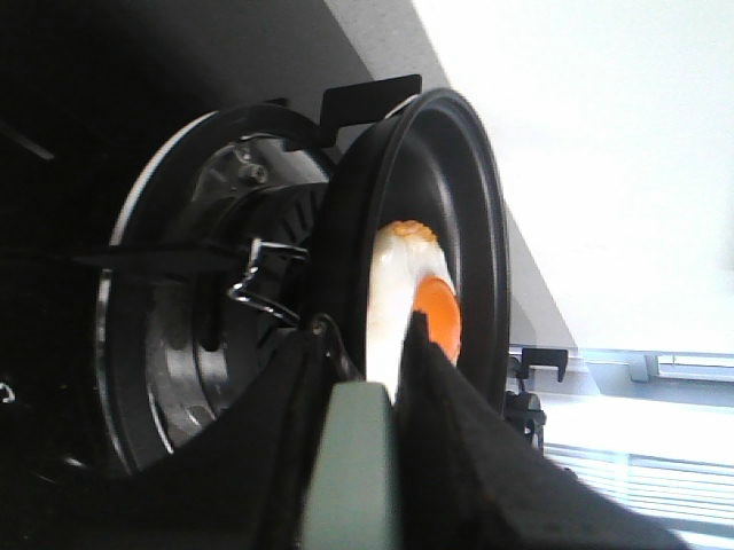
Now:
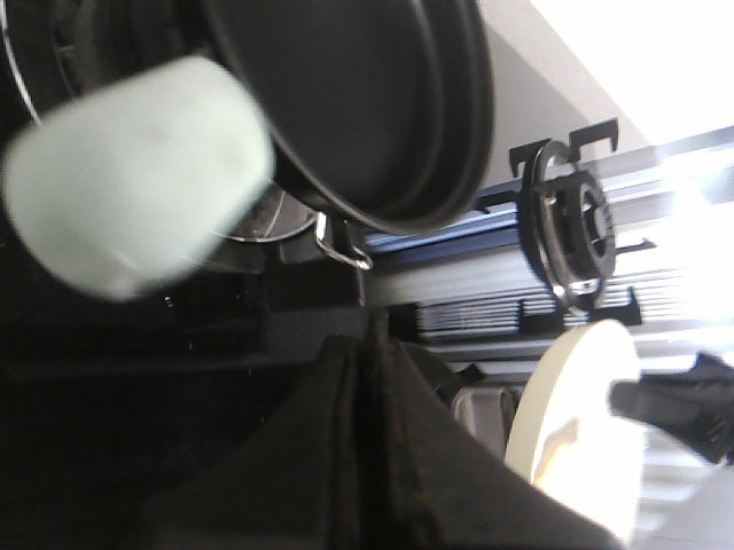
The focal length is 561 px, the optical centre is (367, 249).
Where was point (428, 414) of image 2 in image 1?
on the gripper
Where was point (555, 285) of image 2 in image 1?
hidden
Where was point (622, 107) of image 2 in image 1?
[559, 311]
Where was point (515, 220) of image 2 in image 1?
hidden
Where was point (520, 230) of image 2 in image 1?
hidden
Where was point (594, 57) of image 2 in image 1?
[549, 270]
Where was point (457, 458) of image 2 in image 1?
on the gripper
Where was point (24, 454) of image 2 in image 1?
out of view
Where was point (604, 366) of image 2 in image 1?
out of view
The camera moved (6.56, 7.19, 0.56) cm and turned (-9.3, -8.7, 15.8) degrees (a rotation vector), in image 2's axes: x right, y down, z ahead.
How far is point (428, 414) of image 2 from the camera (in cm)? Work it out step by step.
In image 1: it moves with the camera, so can't triangulate
Depth by eye ≈ 8.2 cm
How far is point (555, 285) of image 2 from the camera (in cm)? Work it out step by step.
In image 1: hidden, so can't triangulate
Depth by eye ≈ 52.0 cm
